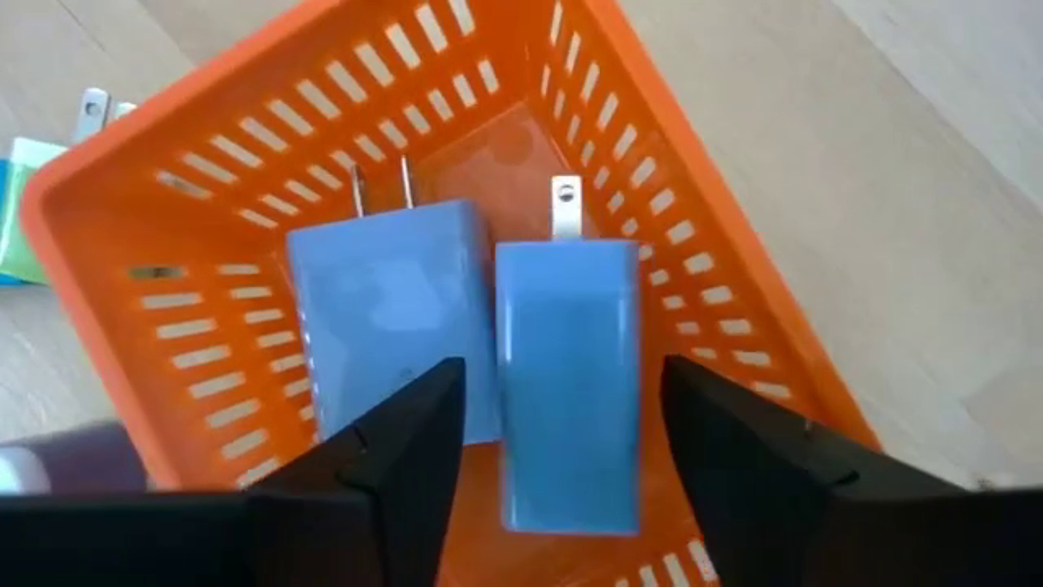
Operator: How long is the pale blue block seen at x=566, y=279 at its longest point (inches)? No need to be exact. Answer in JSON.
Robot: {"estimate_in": 2}
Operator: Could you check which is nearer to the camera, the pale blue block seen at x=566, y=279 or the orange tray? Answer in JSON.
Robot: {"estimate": "pale blue block"}
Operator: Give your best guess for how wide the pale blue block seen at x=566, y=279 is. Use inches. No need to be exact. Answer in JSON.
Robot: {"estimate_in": 1}
